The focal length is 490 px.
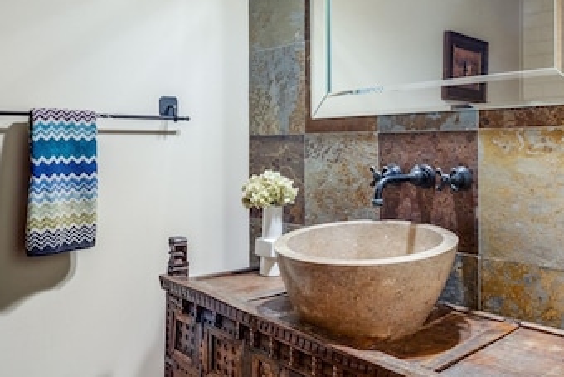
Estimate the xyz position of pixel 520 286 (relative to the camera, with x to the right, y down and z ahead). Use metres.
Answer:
(0.58, 0.23, 1.19)

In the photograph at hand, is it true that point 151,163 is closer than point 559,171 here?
No

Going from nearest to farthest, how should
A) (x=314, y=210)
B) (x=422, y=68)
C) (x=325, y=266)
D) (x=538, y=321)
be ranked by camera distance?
(x=325, y=266) < (x=538, y=321) < (x=422, y=68) < (x=314, y=210)

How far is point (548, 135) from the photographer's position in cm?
112

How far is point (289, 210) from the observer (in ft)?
5.92

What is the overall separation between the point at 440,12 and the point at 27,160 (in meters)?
1.29

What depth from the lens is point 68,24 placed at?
61.7 inches

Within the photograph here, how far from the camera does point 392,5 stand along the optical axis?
1.47 meters

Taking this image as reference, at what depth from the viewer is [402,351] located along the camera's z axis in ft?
3.21

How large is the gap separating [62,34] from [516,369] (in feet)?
5.02

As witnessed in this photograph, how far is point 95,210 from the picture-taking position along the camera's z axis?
5.12 feet

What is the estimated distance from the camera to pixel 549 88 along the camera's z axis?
1.09 metres

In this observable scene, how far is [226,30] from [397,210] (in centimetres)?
99

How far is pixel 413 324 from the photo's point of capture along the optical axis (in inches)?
41.2

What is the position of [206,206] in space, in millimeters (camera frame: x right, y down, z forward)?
(-282, 64, 1900)

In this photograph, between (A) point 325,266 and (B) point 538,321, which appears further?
(B) point 538,321

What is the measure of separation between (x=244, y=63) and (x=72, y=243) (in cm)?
93

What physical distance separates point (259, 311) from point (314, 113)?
75 centimetres

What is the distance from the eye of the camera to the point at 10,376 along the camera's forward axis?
5.07 feet

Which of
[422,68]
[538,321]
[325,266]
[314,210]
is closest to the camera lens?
[325,266]

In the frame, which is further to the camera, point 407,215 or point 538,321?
point 407,215

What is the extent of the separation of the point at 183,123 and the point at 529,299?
1257mm

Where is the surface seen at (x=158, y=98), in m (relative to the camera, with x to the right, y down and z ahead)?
(-0.43, -0.32, 1.76)
